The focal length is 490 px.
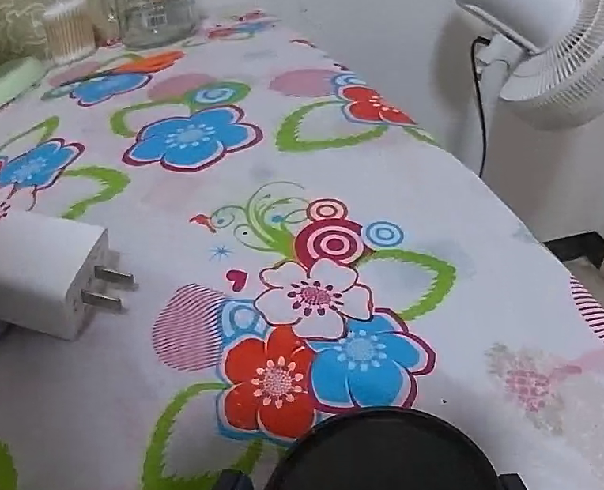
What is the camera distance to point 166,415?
0.137 metres

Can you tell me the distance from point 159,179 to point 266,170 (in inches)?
2.20

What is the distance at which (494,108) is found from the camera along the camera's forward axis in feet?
2.099

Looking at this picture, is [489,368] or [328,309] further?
[328,309]

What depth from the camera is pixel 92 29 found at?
509mm

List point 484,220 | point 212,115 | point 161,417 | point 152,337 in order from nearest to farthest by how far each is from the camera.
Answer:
point 161,417, point 152,337, point 484,220, point 212,115

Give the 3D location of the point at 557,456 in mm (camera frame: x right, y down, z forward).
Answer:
(72, 57, 114)

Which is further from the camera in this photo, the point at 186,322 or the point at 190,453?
the point at 186,322

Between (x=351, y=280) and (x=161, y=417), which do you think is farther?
(x=351, y=280)

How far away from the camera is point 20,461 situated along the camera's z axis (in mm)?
126

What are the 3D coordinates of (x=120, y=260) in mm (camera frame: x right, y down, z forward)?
(-76, 4, 196)

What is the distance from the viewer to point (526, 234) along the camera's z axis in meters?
0.192

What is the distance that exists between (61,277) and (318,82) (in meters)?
0.238

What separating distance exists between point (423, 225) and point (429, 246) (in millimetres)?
14

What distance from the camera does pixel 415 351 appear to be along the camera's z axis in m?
0.147

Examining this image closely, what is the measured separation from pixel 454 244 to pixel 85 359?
0.145 m

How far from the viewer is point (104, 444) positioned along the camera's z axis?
0.130 m

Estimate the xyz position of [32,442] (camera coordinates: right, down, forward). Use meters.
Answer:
(-0.090, 0.057, 0.132)

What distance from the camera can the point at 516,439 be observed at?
0.394 feet

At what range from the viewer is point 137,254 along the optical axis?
198 mm

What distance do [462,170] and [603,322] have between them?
0.108m

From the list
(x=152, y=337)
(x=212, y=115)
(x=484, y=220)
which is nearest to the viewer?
(x=152, y=337)
